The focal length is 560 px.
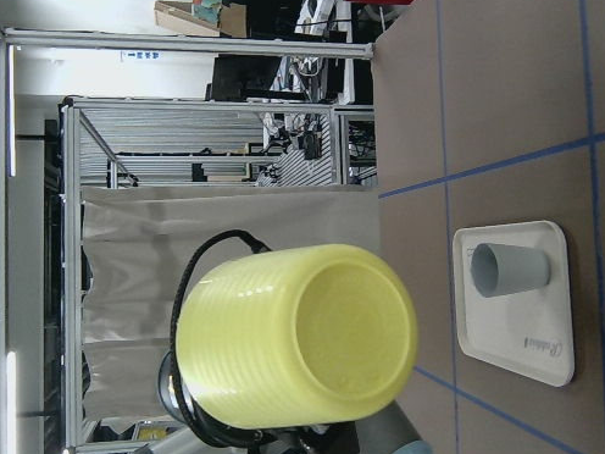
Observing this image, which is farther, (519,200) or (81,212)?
(81,212)

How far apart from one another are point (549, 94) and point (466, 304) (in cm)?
40.3

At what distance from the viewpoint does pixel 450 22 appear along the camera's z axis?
1.043 meters

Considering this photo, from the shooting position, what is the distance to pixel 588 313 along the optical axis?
0.708 m

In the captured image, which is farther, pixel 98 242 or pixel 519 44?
pixel 98 242

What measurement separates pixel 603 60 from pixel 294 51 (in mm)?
880

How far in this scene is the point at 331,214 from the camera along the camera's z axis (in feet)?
6.647

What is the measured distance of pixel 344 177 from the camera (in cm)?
208.3

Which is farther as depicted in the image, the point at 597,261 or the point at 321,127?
the point at 321,127

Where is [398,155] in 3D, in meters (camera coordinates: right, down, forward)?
(0.225, -0.168, 1.328)

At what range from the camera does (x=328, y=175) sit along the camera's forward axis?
7.019 ft

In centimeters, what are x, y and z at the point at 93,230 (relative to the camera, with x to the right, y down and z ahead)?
(-70.4, 1.0, 188.6)

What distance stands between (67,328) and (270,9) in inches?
55.68

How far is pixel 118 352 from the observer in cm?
192.7

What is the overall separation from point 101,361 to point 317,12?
1646 millimetres

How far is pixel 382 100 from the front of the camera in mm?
1422

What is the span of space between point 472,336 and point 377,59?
773mm

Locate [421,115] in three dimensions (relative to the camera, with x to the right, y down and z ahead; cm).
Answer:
(25.0, -23.5, 118.7)

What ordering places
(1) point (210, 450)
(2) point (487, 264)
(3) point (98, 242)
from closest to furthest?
(1) point (210, 450) < (2) point (487, 264) < (3) point (98, 242)

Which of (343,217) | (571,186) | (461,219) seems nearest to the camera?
(571,186)

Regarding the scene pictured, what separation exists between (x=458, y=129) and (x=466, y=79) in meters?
0.090

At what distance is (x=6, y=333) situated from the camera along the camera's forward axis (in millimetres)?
1302

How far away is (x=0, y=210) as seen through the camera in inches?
50.06
